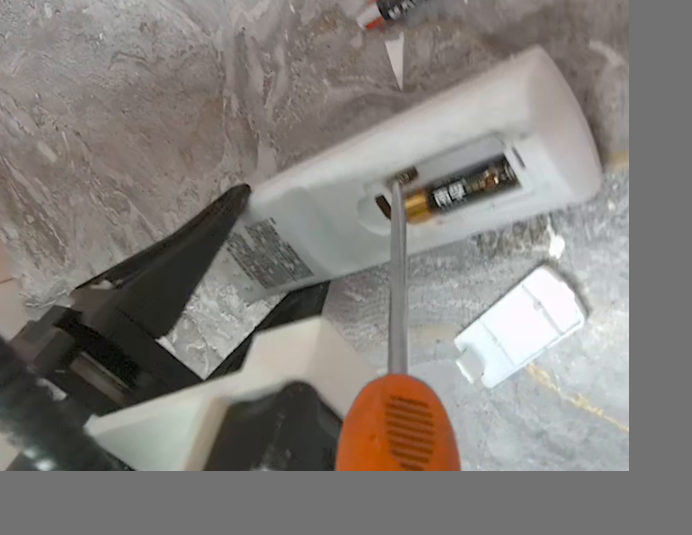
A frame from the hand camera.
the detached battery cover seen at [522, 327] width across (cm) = 2.6
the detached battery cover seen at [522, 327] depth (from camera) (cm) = 22.8
